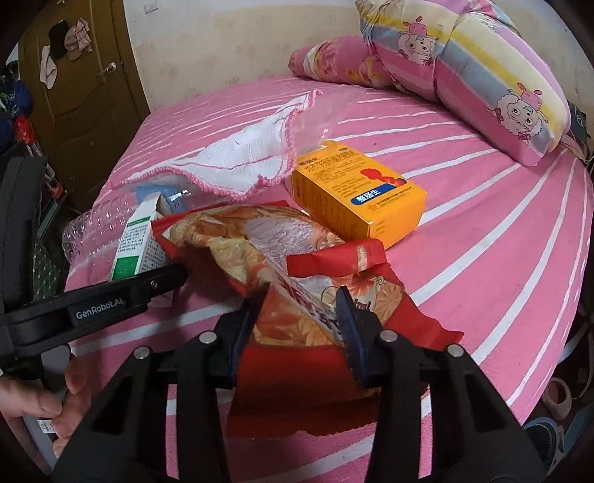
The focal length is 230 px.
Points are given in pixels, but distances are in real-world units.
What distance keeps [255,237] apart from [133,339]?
13.7 cm

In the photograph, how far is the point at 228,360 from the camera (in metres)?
0.068

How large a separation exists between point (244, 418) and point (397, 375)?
0.064 m

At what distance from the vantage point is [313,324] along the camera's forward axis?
0.315 ft

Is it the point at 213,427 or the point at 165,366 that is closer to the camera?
the point at 213,427

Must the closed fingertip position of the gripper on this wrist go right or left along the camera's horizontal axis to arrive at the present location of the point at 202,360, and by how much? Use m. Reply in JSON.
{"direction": "left", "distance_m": 0.032}

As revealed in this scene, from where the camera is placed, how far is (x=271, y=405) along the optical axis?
0.241 ft

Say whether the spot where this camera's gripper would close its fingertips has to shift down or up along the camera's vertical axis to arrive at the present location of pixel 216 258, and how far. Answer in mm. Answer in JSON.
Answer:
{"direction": "up", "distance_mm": 26}

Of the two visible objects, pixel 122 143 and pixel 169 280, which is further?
pixel 122 143

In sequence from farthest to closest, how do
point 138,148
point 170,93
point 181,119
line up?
1. point 170,93
2. point 181,119
3. point 138,148

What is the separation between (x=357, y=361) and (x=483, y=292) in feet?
0.485

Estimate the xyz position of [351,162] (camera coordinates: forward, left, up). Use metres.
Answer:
(0.206, -0.051, 0.073)

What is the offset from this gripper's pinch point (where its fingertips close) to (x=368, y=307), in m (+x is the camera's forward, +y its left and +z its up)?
(0.006, -0.043, -0.006)

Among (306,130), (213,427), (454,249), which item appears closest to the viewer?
(213,427)

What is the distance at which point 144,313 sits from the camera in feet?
0.519

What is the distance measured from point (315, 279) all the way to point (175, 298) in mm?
119

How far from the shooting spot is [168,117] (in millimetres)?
705

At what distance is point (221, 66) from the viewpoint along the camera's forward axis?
44.13 inches

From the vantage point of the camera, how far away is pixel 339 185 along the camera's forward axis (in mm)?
181

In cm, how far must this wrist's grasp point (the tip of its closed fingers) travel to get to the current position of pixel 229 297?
6.6

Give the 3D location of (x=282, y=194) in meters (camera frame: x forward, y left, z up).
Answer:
(0.250, 0.017, 0.049)

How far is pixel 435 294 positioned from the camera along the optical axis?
5.82 inches

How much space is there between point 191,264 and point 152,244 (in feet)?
0.128

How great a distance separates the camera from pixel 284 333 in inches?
3.63

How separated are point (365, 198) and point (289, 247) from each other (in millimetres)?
68

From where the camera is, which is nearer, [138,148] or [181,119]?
[138,148]

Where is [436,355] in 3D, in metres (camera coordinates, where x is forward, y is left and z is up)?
(0.067, -0.052, -0.044)
